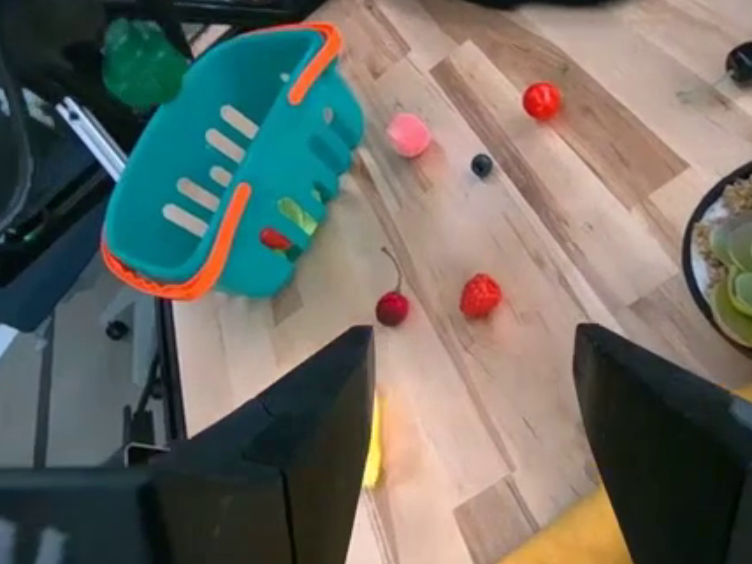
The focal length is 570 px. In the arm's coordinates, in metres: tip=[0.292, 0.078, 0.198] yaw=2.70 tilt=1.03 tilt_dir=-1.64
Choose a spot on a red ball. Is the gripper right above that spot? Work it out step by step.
Red ball: pixel (542, 101)
Spot straight below the gripper: (689, 499)
Error right in the image ≈ -0.033 m
Error up in the image ≈ 0.252 m
Image right, in the arm's axes = (cos(yaw), sin(yaw)) = (cos(2.70), sin(2.70)) = (-0.904, 0.427)
Image up, in the arm's axes = (-sin(yaw), cos(yaw)) = (-0.427, -0.904)
Move = error right * image right + error up * image up = -0.033 * (-0.904, 0.427) + 0.252 * (-0.427, -0.904) = (-0.078, -0.242) m
Goal = tip + move = (0.292, 0.078) + (-0.078, -0.242) = (0.214, -0.164) m
Distance to move = sqrt((-0.078)^2 + (-0.242)^2) = 0.254 m
Lined up (within 0.02 m)? 0.254 >= 0.02, so no
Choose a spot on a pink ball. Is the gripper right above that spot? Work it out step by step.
Pink ball: pixel (408, 134)
Spot straight below the gripper: (689, 499)
Error right in the image ≈ -0.137 m
Error up in the image ≈ 0.266 m
Image right, in the arm's axes = (cos(yaw), sin(yaw)) = (cos(2.70), sin(2.70)) = (-0.904, 0.427)
Image up, in the arm's axes = (-sin(yaw), cos(yaw)) = (-0.427, -0.904)
Move = error right * image right + error up * image up = -0.137 * (-0.904, 0.427) + 0.266 * (-0.427, -0.904) = (0.010, -0.299) m
Goal = tip + move = (0.292, 0.078) + (0.010, -0.299) = (0.302, -0.221) m
Distance to move = sqrt(0.010^2 + (-0.299)^2) = 0.299 m
Lined up (within 0.02 m)? 0.299 >= 0.02, so no
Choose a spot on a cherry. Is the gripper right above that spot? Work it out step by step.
Cherry: pixel (392, 306)
Spot straight below the gripper: (689, 499)
Error right in the image ≈ -0.154 m
Error up in the image ≈ 0.129 m
Image right, in the arm's axes = (cos(yaw), sin(yaw)) = (cos(2.70), sin(2.70)) = (-0.904, 0.427)
Image up, in the arm's axes = (-sin(yaw), cos(yaw)) = (-0.427, -0.904)
Move = error right * image right + error up * image up = -0.154 * (-0.904, 0.427) + 0.129 * (-0.427, -0.904) = (0.084, -0.182) m
Goal = tip + move = (0.292, 0.078) + (0.084, -0.182) = (0.376, -0.104) m
Distance to move = sqrt(0.084^2 + (-0.182)^2) = 0.200 m
Lined up (within 0.02 m)? 0.200 >= 0.02, so no
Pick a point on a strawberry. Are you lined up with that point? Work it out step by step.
Strawberry: pixel (480, 296)
Spot straight below the gripper: (689, 499)
Error right in the image ≈ -0.088 m
Error up in the image ≈ 0.119 m
Image right, in the arm's axes = (cos(yaw), sin(yaw)) = (cos(2.70), sin(2.70)) = (-0.904, 0.427)
Image up, in the arm's axes = (-sin(yaw), cos(yaw)) = (-0.427, -0.904)
Move = error right * image right + error up * image up = -0.088 * (-0.904, 0.427) + 0.119 * (-0.427, -0.904) = (0.029, -0.145) m
Goal = tip + move = (0.292, 0.078) + (0.029, -0.145) = (0.321, -0.067) m
Distance to move = sqrt(0.029^2 + (-0.145)^2) = 0.148 m
Lined up (within 0.02 m)? 0.148 >= 0.02, so no
